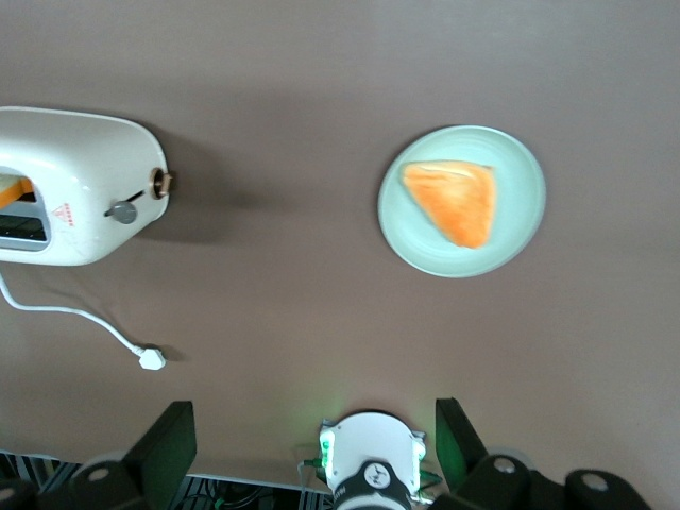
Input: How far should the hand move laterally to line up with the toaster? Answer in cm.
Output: Left by 24.4 centimeters.
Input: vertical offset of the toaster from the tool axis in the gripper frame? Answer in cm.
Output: Up by 9.4 centimeters.
